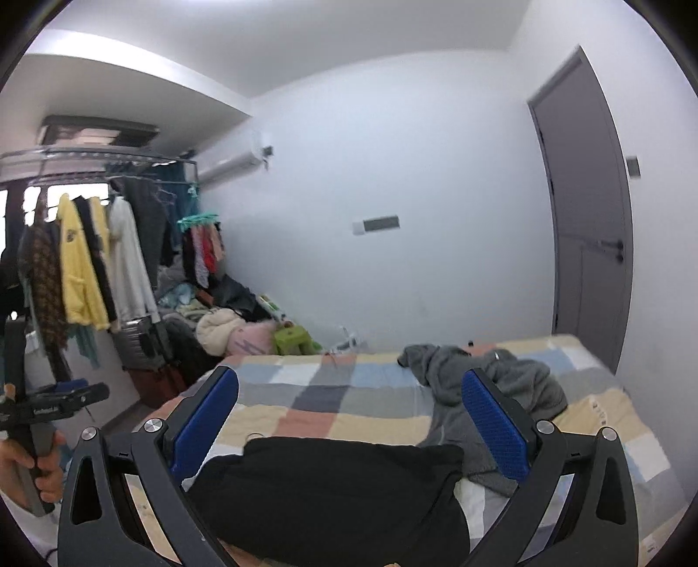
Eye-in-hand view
Q1. how far is it the crumpled grey fleece garment at x=522, y=384 to pixel x=268, y=317
Give it in m.
A1. Roughly 1.89 m

Q2. Estimate the distance between the camera and the crumpled grey fleece garment at x=522, y=384. Give it in m.
A2. Roughly 0.56 m

Q3. Distance from pixel x=480, y=290 to pixel x=262, y=193? Give it in m.
A3. Roughly 1.84 m

Q4. What is the direct line distance between pixel x=342, y=309 and pixel x=364, y=109? Give it in m.
A4. Roughly 1.55 m

Q5. Could you tell me how far apart pixel x=517, y=469 and pixel x=120, y=317 really are? Give it in m.
A5. Roughly 1.78 m

Q6. How far from the camera would you say pixel x=517, y=469 is? Give it in m.
A6. Roughly 0.06 m

